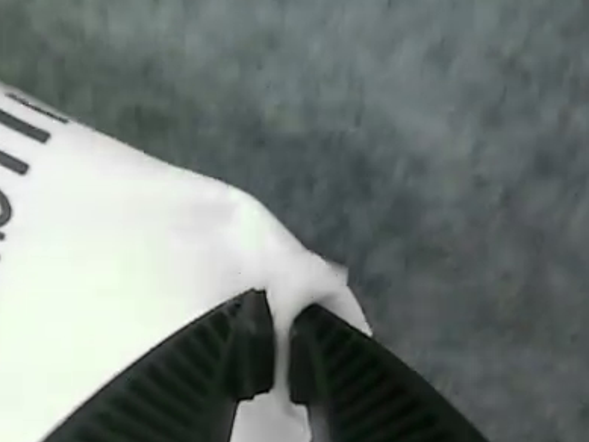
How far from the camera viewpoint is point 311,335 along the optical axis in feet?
0.398

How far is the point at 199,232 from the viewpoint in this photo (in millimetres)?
151

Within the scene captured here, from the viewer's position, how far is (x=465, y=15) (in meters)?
0.176

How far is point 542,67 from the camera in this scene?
0.179 meters

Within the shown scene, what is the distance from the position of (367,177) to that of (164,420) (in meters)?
0.095

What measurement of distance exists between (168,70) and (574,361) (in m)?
0.132

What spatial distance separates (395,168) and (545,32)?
0.054 m

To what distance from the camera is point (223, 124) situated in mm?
172

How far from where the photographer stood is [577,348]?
0.612 feet

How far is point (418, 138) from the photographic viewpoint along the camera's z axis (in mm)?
177

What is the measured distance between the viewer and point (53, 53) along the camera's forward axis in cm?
16.6

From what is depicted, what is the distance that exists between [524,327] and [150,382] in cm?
11.5

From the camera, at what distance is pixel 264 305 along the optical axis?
0.133 metres

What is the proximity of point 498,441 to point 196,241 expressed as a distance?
10.0cm

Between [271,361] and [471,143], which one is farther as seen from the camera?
[471,143]

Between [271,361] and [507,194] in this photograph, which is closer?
[271,361]

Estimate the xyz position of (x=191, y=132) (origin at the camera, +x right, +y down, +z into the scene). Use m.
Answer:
(-0.026, -0.022, 0.171)

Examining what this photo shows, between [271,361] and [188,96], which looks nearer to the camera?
[271,361]

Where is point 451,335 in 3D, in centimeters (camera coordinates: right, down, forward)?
(4.2, 3.0, 18.2)

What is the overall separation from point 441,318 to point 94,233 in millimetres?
91

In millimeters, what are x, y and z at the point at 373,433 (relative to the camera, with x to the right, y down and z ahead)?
(11, 29, 96)
